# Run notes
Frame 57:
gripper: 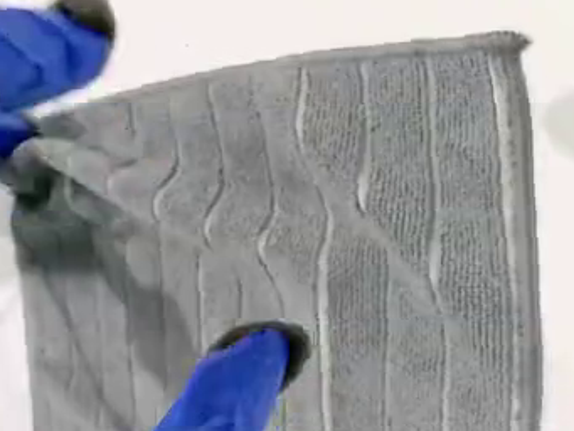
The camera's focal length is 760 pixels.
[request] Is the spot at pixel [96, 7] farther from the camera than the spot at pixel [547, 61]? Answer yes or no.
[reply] yes
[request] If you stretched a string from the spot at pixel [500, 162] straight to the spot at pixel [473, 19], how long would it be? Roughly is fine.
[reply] Somewhere around 0.04 m.
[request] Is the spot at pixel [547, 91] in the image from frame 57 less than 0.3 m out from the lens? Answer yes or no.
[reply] yes
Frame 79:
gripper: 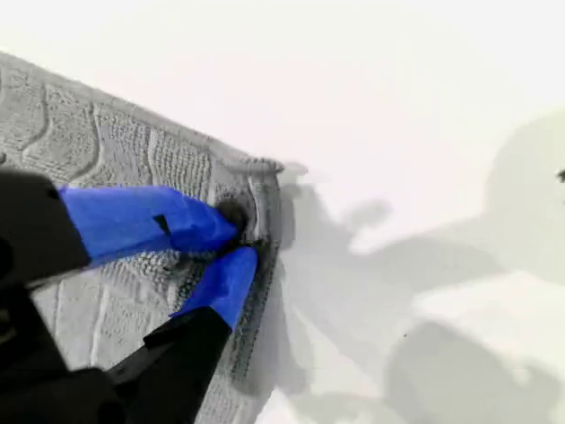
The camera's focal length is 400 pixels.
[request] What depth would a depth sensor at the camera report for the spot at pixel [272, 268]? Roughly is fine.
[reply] Its depth is about 0.14 m.
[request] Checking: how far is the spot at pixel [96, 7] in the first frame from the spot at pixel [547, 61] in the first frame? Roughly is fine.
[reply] Looks like 0.19 m.
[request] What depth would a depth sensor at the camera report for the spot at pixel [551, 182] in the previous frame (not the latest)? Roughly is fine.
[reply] About 0.20 m from the camera.
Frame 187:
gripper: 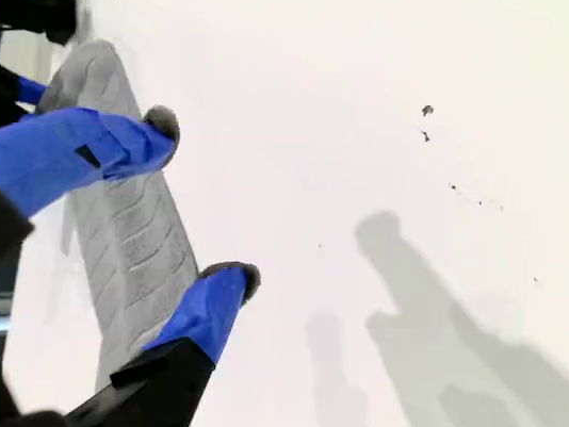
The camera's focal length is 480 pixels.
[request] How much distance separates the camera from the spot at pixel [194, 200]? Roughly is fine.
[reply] It's about 0.26 m away.
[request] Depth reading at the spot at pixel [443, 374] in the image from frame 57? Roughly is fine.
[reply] It's about 0.20 m away.
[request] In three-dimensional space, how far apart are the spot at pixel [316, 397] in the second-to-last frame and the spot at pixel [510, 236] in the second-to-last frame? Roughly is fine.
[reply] 0.09 m or so.
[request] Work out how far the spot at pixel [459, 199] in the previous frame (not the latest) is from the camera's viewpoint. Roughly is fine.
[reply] The spot at pixel [459, 199] in the previous frame (not the latest) sits about 0.11 m away.
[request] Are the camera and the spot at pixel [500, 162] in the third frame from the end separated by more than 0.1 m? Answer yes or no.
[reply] yes
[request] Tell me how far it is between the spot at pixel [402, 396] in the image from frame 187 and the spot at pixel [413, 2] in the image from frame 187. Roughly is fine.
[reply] I'd say 0.12 m.
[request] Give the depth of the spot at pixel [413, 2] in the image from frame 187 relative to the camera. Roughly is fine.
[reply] Close to 0.15 m.
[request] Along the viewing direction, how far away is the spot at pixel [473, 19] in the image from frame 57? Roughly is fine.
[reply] Around 0.20 m.
